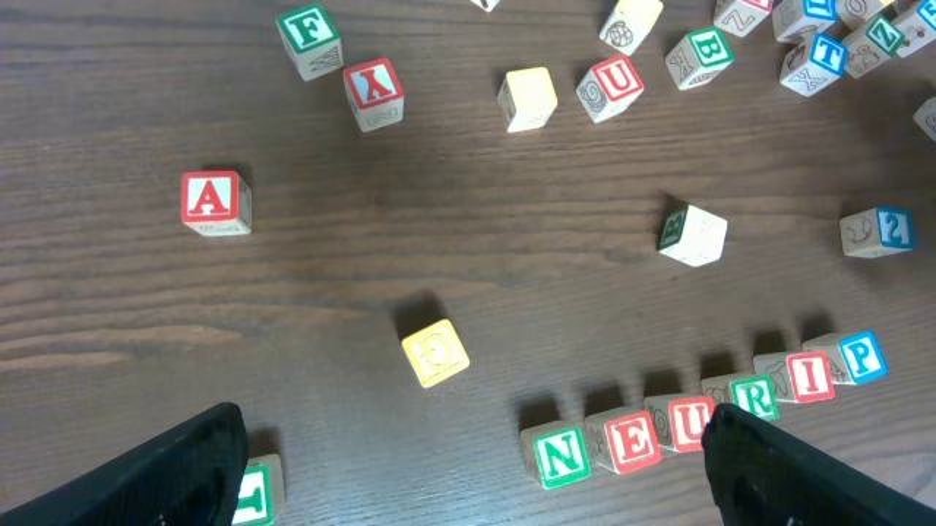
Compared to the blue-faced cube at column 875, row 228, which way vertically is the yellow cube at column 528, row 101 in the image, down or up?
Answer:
Up
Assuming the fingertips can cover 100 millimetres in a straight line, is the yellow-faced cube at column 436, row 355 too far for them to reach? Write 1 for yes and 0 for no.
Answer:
1
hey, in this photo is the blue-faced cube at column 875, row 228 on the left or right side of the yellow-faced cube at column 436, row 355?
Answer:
Right
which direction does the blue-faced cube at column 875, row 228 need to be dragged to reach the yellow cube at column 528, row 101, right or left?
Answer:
Left
